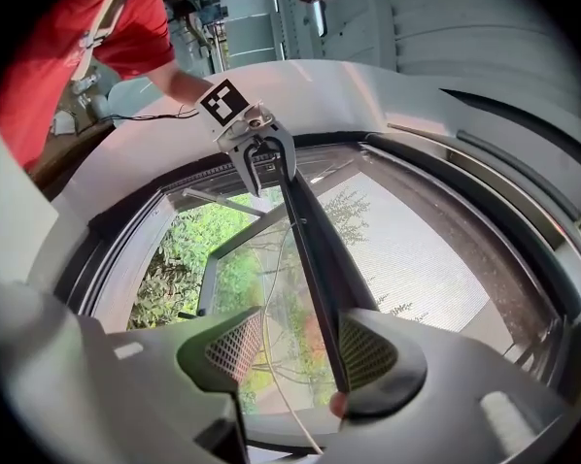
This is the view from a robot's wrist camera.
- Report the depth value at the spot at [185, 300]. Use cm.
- 55 cm
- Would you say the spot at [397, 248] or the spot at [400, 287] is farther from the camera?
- The spot at [397, 248]
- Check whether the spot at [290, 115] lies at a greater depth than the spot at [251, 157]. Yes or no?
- Yes
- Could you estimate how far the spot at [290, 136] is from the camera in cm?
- 22 cm
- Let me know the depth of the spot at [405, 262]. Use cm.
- 26 cm
